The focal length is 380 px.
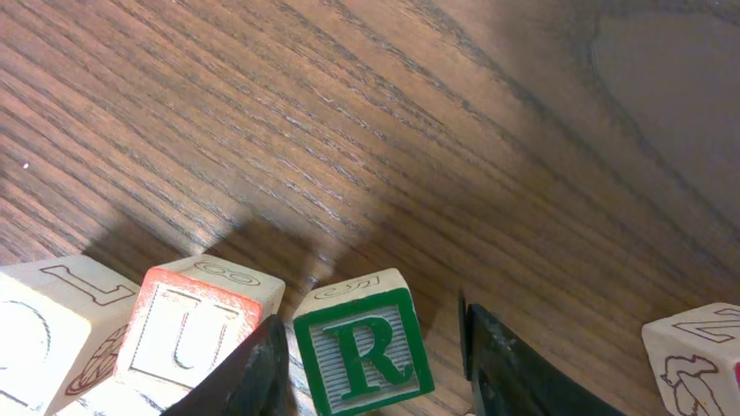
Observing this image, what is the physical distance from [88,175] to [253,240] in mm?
59

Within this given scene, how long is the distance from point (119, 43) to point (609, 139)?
167 mm

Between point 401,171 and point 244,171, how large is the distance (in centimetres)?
5.2

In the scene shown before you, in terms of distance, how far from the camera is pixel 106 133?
0.402ft

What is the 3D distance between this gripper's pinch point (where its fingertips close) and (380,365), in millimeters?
6

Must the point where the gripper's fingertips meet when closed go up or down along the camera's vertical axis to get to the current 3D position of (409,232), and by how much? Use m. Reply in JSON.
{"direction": "up", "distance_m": 0.026}

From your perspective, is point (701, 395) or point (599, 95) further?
point (599, 95)

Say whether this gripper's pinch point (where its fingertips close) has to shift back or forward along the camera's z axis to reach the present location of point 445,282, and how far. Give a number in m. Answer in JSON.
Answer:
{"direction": "forward", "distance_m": 0.029}

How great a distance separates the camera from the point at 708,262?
0.13 meters

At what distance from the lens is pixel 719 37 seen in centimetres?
12.9

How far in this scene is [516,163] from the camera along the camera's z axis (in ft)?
0.41

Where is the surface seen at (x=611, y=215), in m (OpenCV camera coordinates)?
(0.083, 0.003, 0.126)

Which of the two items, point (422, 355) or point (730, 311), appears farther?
point (730, 311)

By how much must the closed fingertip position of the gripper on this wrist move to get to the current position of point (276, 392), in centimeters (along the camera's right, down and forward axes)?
(-2.0, 0.6, -1.2)

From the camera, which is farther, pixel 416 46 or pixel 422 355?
pixel 416 46

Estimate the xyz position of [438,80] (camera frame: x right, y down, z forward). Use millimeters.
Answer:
(24, -42, 125)

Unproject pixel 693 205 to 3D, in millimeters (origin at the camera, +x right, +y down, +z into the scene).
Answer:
(111, 0, 126)

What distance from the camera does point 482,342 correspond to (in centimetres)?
7.5

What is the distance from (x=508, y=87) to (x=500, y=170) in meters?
0.03

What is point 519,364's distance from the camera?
0.220ft

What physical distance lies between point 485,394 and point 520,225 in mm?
68

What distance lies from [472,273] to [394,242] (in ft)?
0.09

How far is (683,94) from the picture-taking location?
0.13 meters

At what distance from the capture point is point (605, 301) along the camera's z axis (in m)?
0.12

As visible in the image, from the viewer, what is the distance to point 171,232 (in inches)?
4.83
